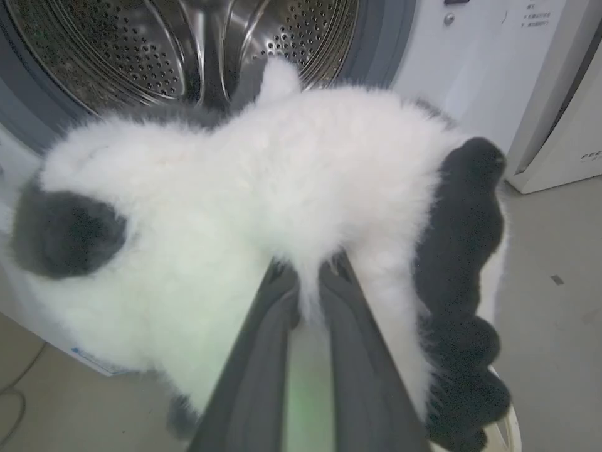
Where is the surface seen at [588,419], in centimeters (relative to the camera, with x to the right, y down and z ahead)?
(41.4, 27.9, 40.1)

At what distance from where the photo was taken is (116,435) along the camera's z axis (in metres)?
0.481

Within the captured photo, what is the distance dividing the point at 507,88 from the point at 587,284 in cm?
49.5

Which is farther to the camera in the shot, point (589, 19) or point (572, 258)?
point (572, 258)

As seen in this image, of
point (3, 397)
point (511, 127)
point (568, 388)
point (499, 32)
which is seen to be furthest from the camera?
point (3, 397)

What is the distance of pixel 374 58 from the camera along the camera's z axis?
0.845 feet

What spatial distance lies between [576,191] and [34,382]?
1.226 metres

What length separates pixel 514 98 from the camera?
290 millimetres

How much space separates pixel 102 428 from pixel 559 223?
96.5 centimetres

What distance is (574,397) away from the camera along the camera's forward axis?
423 mm

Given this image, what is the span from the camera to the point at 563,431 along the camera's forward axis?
39.7 cm

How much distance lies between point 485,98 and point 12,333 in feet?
3.002

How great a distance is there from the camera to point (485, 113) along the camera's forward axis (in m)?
0.295

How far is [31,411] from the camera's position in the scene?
52.1 centimetres

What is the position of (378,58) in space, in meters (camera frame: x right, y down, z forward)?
(0.067, -0.146, 0.257)

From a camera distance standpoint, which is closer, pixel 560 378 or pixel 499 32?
pixel 499 32

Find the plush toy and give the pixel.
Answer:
[243,188]

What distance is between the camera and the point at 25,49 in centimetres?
25.2
